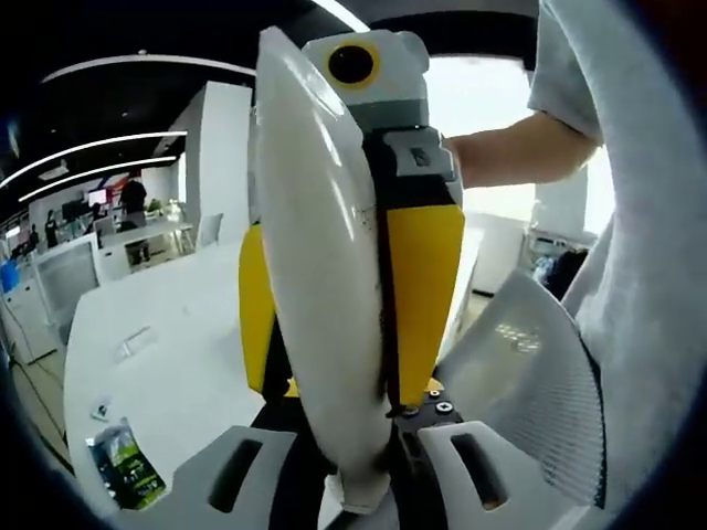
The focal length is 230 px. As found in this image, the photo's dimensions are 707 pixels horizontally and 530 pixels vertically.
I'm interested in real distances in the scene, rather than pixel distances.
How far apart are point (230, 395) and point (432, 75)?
3.117 m

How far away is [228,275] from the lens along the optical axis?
0.732m

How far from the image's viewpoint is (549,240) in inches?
58.69

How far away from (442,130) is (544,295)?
256.3 cm

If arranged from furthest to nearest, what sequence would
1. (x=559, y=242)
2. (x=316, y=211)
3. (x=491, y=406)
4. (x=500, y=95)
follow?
(x=500, y=95)
(x=559, y=242)
(x=491, y=406)
(x=316, y=211)

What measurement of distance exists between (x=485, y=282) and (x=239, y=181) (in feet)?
10.734

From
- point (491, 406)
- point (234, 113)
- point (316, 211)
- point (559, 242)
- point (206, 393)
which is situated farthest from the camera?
point (234, 113)

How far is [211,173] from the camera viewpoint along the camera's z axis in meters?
2.338

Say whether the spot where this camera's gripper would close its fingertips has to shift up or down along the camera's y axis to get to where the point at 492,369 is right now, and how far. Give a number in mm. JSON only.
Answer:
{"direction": "down", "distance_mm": 84}

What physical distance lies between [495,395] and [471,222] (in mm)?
2310

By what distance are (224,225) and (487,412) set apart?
319.7 centimetres

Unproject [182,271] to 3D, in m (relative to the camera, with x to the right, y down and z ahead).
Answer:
(-0.704, 0.026, 0.750)

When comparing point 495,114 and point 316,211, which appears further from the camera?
point 495,114

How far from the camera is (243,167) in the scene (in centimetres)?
271.3

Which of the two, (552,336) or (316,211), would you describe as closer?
(316,211)

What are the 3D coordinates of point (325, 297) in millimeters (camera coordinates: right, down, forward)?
(-6, 6, 44)

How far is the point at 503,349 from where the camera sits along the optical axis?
24.0 cm

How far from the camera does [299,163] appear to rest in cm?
4.2

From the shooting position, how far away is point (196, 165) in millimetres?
2210

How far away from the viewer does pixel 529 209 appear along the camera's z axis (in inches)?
73.27

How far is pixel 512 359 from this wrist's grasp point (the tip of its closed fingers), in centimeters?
21.5

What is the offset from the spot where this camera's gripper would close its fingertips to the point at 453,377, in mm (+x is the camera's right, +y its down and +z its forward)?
(152, 126, 192)

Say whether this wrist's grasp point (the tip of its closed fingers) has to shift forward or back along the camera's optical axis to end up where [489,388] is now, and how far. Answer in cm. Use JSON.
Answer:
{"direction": "forward", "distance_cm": 10.1}

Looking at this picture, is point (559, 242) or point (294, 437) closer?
point (294, 437)

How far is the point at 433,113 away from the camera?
2131 mm

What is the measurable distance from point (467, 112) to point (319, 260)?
2779mm

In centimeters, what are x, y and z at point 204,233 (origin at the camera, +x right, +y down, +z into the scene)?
(-122.2, -24.7, 157.3)
